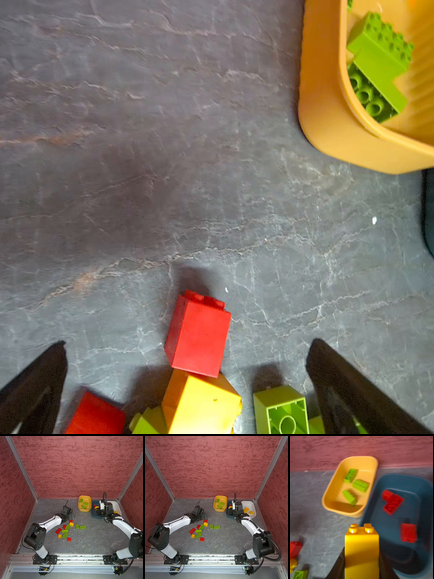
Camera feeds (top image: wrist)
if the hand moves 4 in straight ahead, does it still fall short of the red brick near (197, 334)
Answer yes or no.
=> No
